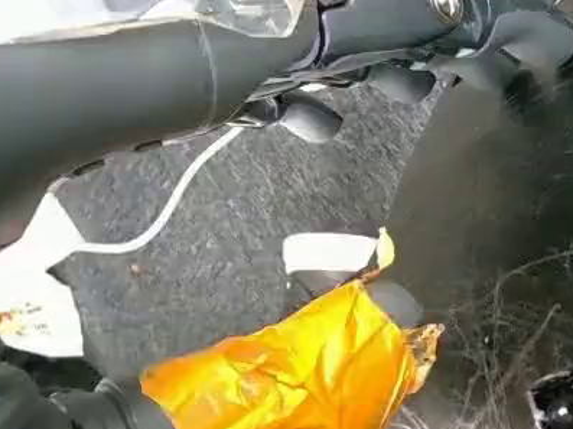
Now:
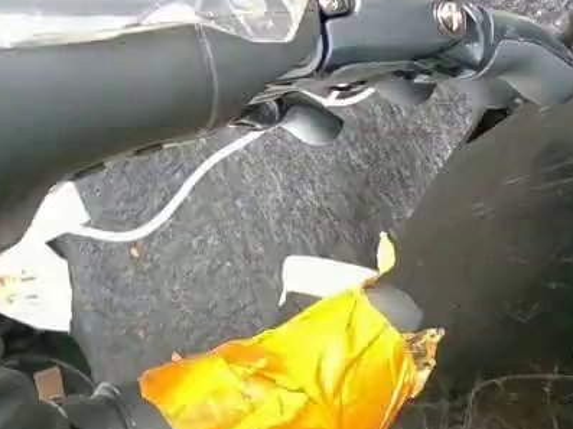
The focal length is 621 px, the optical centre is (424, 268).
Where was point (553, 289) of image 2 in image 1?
[557, 179]
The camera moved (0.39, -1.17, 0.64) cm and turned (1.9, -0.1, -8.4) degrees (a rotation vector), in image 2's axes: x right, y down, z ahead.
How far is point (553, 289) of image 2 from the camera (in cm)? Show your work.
In image 1: (557, 179)
Lens distortion: small
Without the rotation = (557, 179) rotated by (-1.9, 0.1, 8.4) degrees = (568, 220)
Shift in y = 220 - 289 = -69 px
Pixels from centre = 220 - 268 = -48 px
Depth = (focal length * move down - pixels from centre * move ahead) / shift = (621 * (-1.17) - (-48) * 0.64) / (-69) = (-726.57 - (-30.72)) / (-69) = -695.85 / (-69) = 10.1 cm
